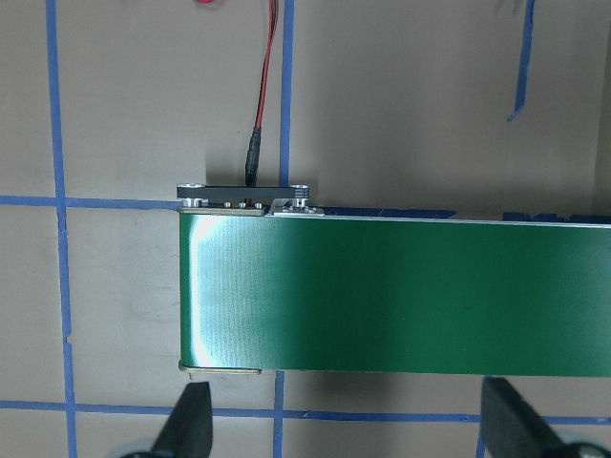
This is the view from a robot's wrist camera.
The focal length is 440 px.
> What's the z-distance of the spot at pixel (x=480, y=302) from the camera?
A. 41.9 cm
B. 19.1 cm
A. 41.9 cm
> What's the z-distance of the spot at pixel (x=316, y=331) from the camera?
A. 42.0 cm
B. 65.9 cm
A. 42.0 cm
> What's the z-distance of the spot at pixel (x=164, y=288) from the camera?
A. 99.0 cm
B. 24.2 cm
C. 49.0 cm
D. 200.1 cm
C. 49.0 cm
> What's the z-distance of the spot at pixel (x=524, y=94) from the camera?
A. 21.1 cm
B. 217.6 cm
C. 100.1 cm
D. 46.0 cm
D. 46.0 cm
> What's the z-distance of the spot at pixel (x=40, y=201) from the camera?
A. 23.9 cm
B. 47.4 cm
B. 47.4 cm
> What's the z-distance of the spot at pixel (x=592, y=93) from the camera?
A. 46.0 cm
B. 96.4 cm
A. 46.0 cm
